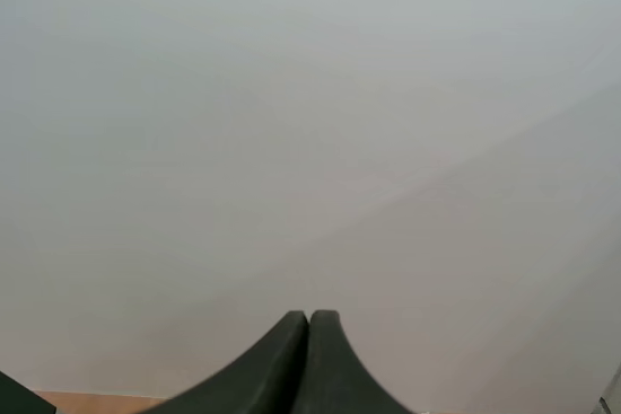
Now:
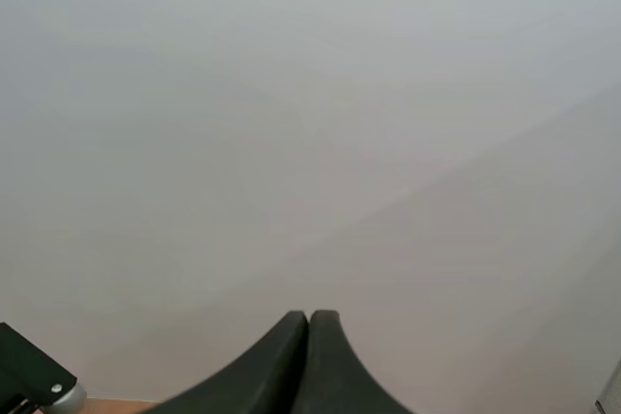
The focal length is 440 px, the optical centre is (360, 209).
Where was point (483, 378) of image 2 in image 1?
[486, 375]
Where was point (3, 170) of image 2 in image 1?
[1, 165]
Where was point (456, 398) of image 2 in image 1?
[459, 395]
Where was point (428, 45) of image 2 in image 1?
[432, 37]
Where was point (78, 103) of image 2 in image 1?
[75, 96]
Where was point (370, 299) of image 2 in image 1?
[373, 295]
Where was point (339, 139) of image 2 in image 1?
[340, 133]
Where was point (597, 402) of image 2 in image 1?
[602, 399]
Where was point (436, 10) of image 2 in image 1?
[440, 0]
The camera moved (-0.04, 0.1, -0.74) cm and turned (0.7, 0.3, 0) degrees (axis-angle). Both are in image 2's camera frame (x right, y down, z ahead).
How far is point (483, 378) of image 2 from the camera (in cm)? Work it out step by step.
Same point in image 1: (486, 375)
Lens distortion: small
Corrected for the turn = (486, 375) rotated by (-0.7, -0.3, 0) degrees = (484, 381)
Shift in y = 381 − 378 = 3 px, too small to triangulate
Estimated depth ≈ 62.2 cm
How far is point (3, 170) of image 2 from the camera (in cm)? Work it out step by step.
Same point in image 1: (1, 165)
Lens distortion: small
Corrected for the turn = (1, 165) rotated by (-0.7, -0.3, 0) degrees = (-2, 170)
Shift in x = -2 − 3 = -5 px, too small to triangulate
Estimated depth ≈ 44.6 cm
